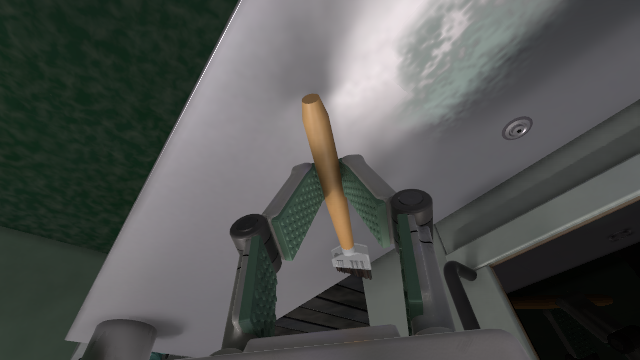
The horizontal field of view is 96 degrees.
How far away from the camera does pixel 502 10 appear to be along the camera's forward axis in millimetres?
158

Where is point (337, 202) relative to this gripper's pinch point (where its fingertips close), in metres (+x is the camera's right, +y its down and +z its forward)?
(0.004, 0.010, 0.012)

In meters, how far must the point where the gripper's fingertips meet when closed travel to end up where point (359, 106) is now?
0.068

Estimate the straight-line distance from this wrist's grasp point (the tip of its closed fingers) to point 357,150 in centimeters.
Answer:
7.3

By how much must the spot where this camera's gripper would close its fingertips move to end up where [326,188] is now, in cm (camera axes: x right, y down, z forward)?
(-0.2, 0.1, 0.4)

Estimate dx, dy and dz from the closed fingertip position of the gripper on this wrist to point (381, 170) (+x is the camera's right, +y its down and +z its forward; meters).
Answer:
(0.044, -0.011, 0.080)

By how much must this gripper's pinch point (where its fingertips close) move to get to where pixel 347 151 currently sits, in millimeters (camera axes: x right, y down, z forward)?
(15, -25, 64)

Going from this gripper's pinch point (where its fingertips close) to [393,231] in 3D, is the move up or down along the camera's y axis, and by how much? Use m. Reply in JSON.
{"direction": "down", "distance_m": 0.018}

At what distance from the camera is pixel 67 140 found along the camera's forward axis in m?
1.099

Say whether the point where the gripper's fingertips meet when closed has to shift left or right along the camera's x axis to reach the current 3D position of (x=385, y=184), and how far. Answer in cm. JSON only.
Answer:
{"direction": "right", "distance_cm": 2.3}

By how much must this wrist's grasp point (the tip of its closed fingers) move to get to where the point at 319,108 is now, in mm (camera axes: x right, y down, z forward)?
(-6, -35, -31)

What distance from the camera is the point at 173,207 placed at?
0.258m

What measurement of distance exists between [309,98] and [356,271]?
167mm

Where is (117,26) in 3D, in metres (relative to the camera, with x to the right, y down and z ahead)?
(-0.581, -0.440, 0.837)

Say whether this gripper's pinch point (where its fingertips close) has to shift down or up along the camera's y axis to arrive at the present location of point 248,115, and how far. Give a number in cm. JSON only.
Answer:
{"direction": "up", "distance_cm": 4.7}

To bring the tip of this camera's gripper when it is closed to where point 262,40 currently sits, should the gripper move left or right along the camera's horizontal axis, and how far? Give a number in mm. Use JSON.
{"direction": "left", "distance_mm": 38}

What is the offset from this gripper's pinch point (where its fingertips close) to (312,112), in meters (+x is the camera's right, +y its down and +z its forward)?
(-0.009, -0.033, -0.031)

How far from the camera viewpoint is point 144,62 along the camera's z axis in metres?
0.911
